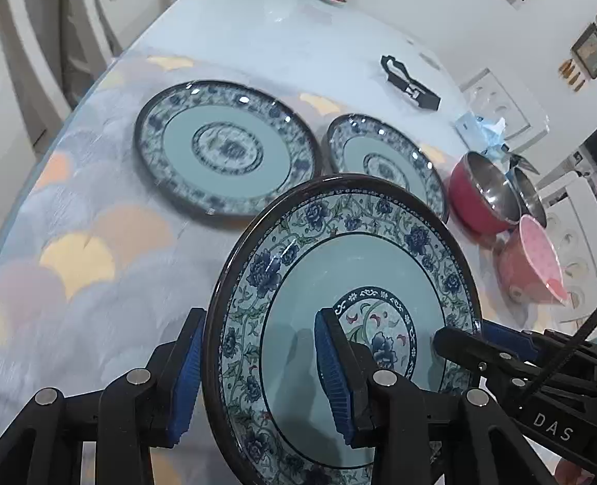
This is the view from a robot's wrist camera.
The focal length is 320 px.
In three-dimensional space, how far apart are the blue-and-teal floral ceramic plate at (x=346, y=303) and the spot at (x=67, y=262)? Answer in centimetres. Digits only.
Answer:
17.8
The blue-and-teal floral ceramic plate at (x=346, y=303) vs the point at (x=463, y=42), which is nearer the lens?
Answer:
blue-and-teal floral ceramic plate at (x=346, y=303)
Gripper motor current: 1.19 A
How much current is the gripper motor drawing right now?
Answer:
The gripper motor is drawing 1.19 A.
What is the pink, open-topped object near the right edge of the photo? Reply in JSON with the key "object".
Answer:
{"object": "cup"}
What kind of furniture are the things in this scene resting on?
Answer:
A white table
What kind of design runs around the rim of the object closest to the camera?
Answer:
Its rim has a band of dark blue flowers with leafy, winding vines.
